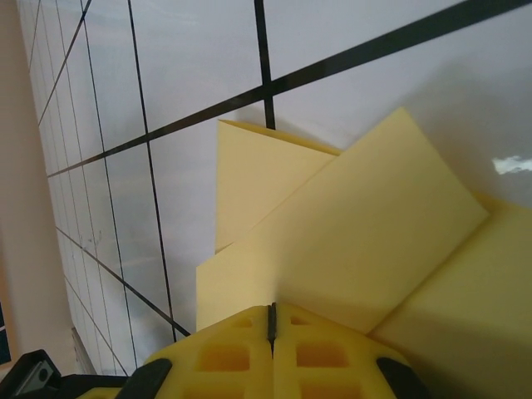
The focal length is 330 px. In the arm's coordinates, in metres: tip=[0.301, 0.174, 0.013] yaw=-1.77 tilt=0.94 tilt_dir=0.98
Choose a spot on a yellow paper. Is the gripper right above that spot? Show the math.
Yellow paper: pixel (364, 230)
Going straight down, the gripper lands at: (289, 317)
Error right in the image ~ 0.027 m
Error up in the image ~ 0.031 m
Image right, in the arm's axes = (cos(yaw), sin(yaw)) = (cos(-1.77), sin(-1.77)) = (-0.198, -0.980)
Image up, in the arm's axes = (-sin(yaw), cos(yaw)) = (0.980, -0.198)
Move = error right * image right + error up * image up = 0.027 * (-0.198, -0.980) + 0.031 * (0.980, -0.198) = (0.025, -0.033) m
Goal = tip + move = (0.301, 0.174) + (0.025, -0.033) = (0.326, 0.141) m
Length of the move = sqrt(0.025**2 + (-0.033)**2) = 0.041 m
Lined up (within 0.02 m)? 0.041 >= 0.02, so no
